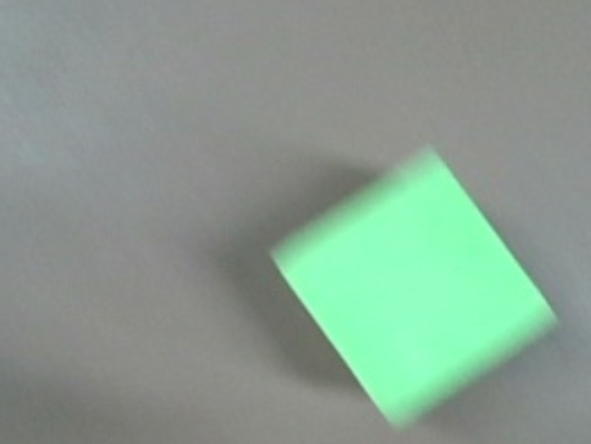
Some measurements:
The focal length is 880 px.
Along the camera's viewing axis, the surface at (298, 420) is 13 inches out.
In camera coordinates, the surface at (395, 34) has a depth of 13 inches.
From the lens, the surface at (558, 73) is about 13 inches away.
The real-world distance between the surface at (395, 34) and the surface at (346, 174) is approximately 2 inches.
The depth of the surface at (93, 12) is 13 inches.
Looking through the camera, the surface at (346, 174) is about 13 inches away.
